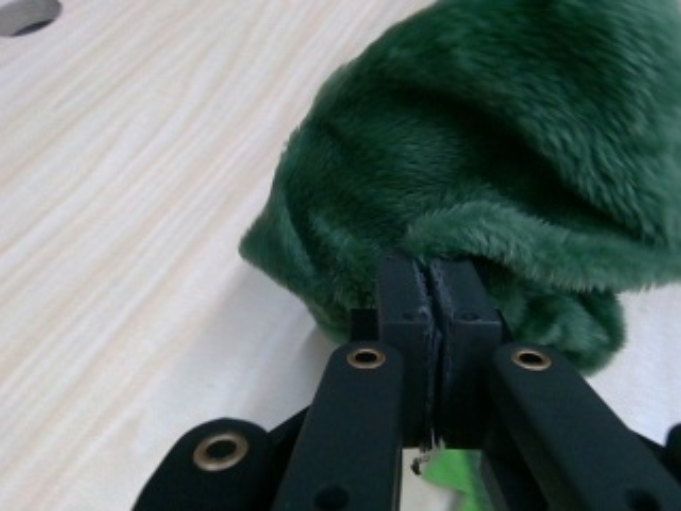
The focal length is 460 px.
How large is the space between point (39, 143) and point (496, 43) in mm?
271

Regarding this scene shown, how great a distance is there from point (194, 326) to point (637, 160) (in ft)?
0.571

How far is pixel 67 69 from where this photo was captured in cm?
30.4

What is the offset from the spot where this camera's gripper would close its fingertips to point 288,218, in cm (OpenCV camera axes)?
(-3.4, -1.8, 2.1)

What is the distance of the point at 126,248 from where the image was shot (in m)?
0.225

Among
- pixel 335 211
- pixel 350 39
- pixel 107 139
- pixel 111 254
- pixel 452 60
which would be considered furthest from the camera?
pixel 350 39

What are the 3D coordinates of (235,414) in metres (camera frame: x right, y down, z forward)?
(-0.040, 0.060, 0.179)

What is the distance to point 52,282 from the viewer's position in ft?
0.721

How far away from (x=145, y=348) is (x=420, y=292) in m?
0.150

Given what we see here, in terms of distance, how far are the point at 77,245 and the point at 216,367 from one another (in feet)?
0.321

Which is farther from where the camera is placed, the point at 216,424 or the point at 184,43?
the point at 184,43

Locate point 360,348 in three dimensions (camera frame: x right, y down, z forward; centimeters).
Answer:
(0.3, 1.5, 7.2)

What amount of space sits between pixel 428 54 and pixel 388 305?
2.00 inches

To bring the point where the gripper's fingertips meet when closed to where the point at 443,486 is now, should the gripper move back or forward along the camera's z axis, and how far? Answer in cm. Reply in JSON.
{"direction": "forward", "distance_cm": 4.6}

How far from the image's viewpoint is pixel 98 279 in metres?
0.218

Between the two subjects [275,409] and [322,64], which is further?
[322,64]

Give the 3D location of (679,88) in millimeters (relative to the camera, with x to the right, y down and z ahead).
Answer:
(57, -28, 73)

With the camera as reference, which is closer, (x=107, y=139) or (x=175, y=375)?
(x=175, y=375)

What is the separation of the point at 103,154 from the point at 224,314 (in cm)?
12.7

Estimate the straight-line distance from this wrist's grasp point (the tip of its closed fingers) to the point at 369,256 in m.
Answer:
0.014

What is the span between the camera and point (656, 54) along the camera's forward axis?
7.2cm

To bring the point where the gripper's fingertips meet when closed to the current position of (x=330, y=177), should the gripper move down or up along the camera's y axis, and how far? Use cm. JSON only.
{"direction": "up", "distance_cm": 2.7}

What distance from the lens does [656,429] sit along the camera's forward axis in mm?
159

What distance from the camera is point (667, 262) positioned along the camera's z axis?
8.2cm

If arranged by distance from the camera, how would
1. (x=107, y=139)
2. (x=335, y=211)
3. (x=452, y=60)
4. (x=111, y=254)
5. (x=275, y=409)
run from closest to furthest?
(x=452, y=60), (x=335, y=211), (x=275, y=409), (x=111, y=254), (x=107, y=139)

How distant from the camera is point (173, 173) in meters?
0.248

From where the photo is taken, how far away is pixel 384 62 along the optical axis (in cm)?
9.7
